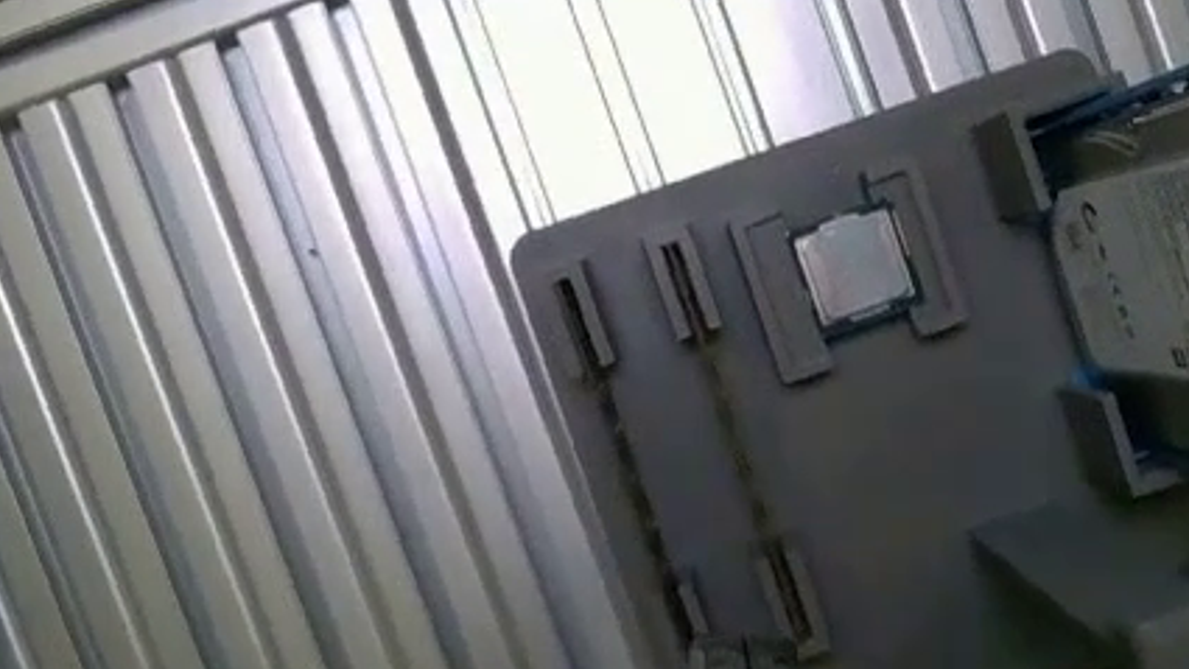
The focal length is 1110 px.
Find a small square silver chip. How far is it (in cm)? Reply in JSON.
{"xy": [851, 258], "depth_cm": 35.9}
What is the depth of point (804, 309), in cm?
36.1
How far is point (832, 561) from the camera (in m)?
0.373
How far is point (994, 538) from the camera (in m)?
0.362
